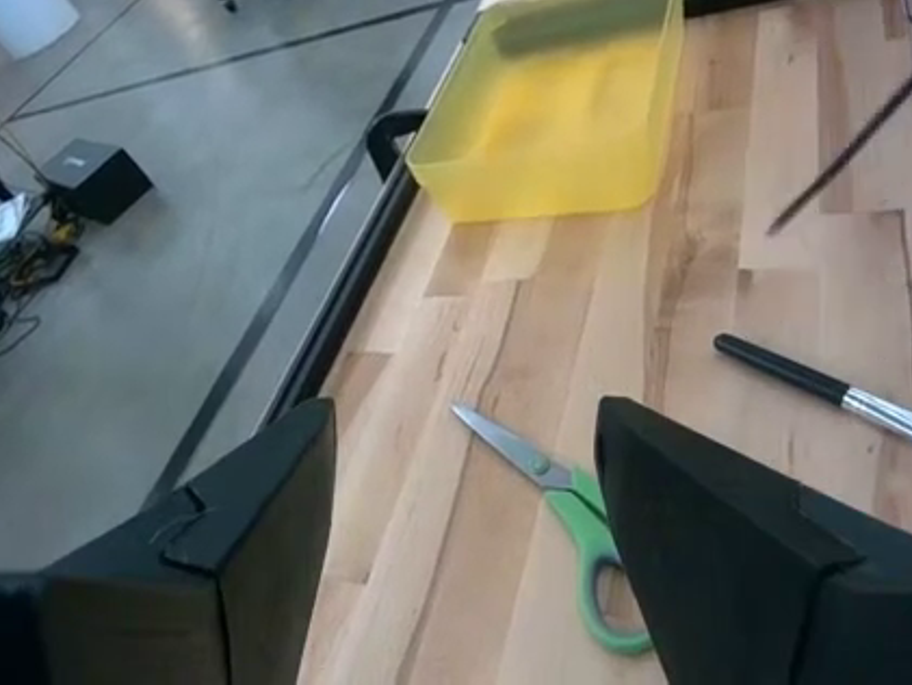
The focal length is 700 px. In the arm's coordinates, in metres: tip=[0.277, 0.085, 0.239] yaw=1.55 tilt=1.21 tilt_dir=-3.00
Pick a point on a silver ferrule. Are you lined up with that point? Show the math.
Silver ferrule: pixel (902, 421)
Going straight down, the gripper lands: below the image
Offset right in the image ≈ 0.130 m
Offset up in the image ≈ 0.131 m
Image right, in the arm's axes = (cos(yaw), sin(yaw)) = (cos(1.55), sin(1.55)) = (0.021, 1.000)
Image up, in the arm's axes = (-sin(yaw), cos(yaw)) = (-1.000, 0.021)
Move = offset right · image right + offset up · image up = 0.130 · (0.021, 1.000) + 0.131 · (-1.000, 0.021) = (-0.128, 0.133) m
Target = tip + move = (0.277, 0.085) + (-0.128, 0.133) = (0.149, 0.218) m
Distance to move = √((-0.128)² + 0.133²) = 0.185 m
Lined up (within 0.02 m)? 0.185 ≥ 0.02, so no
